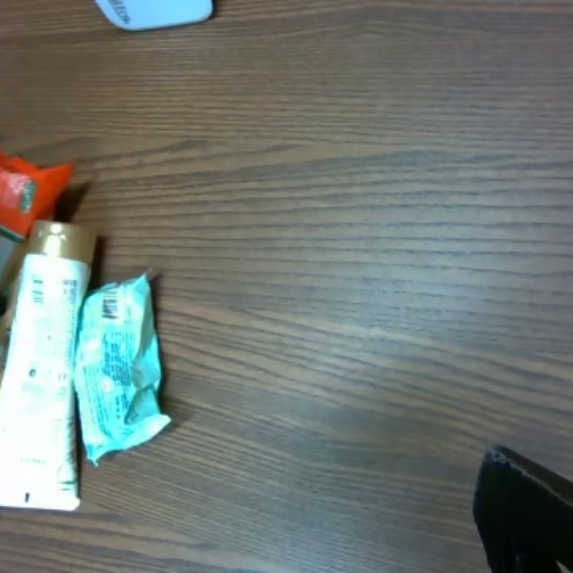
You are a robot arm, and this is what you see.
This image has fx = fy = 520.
Does pushing the gripper 41 centimeters ahead make its fingertips undershoot the cream tube? (yes/no)
No
In the camera's frame, what displacement brings the orange packet at [10, 191] to where the cream tube at [27, 470] is? Give left/right, up/down and forward/back. A rough figure will do.
2 centimeters right, 21 centimeters down, 1 centimeter back
To bring the cream tube to the green packet at [123, 420], is the motion to the right or to the left in the image?
Right
The green packet at [123, 420] is the goal: which vertical direction on screen gets the orange packet at [10, 191] there?
Down
